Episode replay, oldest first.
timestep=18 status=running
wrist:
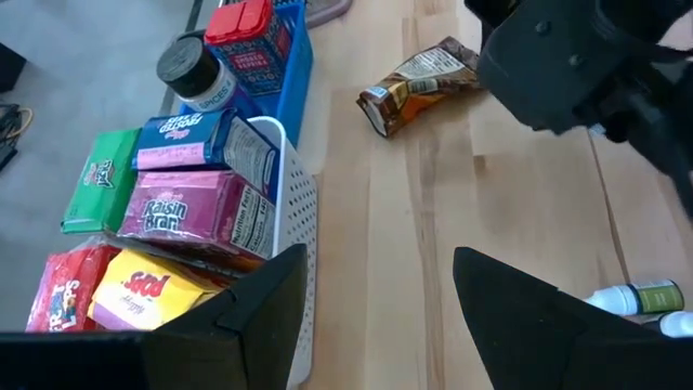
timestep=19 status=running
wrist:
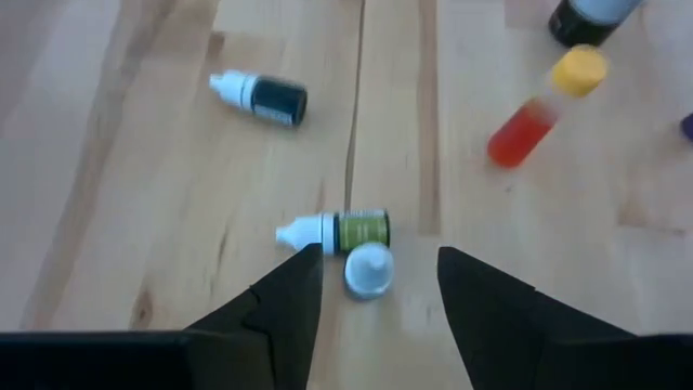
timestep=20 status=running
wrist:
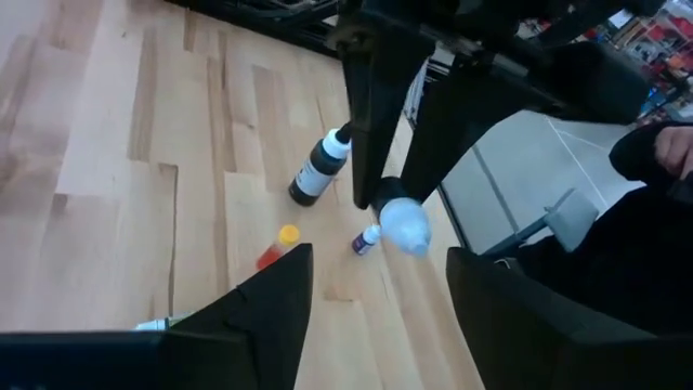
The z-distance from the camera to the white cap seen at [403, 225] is 12.0 centimetres.
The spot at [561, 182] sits 293.6 centimetres from the camera.
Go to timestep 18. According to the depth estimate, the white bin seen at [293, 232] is 24.4 centimetres from the camera.
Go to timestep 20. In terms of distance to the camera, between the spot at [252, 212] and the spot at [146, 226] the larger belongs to the spot at [252, 212].
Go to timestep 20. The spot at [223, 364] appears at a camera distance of 4.9 centimetres.
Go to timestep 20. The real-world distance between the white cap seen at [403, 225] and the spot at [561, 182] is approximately 332.7 centimetres.
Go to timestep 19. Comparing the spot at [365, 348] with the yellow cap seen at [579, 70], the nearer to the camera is the yellow cap seen at [579, 70].
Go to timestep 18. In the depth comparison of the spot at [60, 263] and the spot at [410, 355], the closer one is the spot at [60, 263].
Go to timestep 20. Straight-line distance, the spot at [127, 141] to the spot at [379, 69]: 29.3 centimetres.
